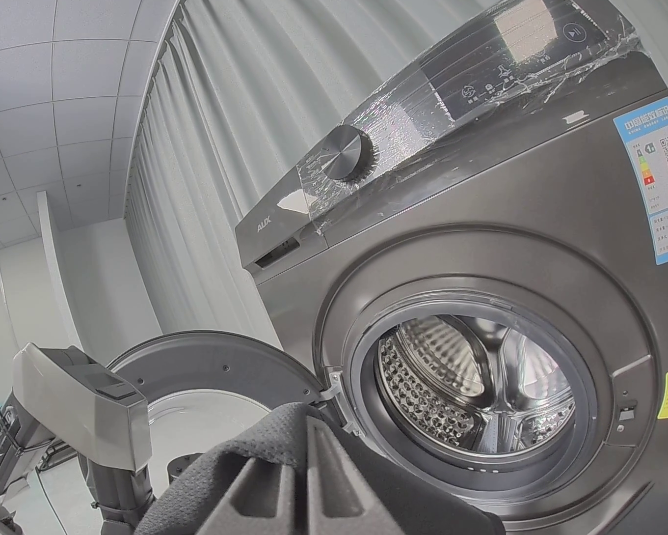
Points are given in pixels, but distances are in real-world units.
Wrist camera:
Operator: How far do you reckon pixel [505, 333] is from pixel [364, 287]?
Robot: Around 13.9 inches, point to point.
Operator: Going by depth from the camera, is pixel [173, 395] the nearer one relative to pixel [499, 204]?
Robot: No
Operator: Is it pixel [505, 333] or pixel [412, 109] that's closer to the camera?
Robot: Pixel [412, 109], I think.
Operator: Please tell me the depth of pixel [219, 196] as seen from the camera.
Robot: That's 53.2 inches.
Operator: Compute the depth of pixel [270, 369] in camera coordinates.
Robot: The depth is 13.8 inches.
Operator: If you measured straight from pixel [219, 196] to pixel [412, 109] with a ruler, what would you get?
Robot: Roughly 54.2 inches.
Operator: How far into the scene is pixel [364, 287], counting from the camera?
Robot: Roughly 12.6 inches.
